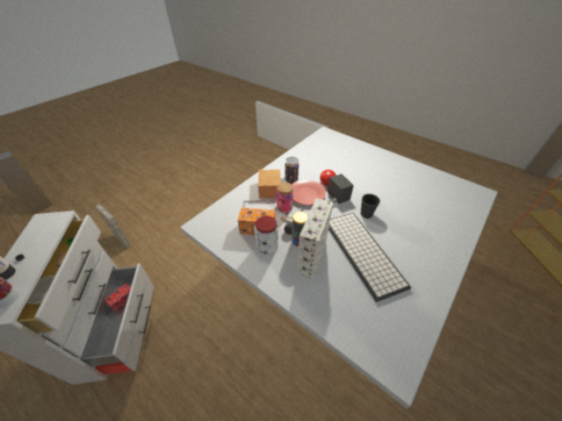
the jar at [284, 197] distance from viewpoint: 42.1 in.
pixel [297, 214] distance from the can at [298, 226]: 1.7 in.
dist the cup at [366, 209] to the jar at [284, 197]: 12.5 in.
depth of the cup at [366, 209]: 42.0 in.
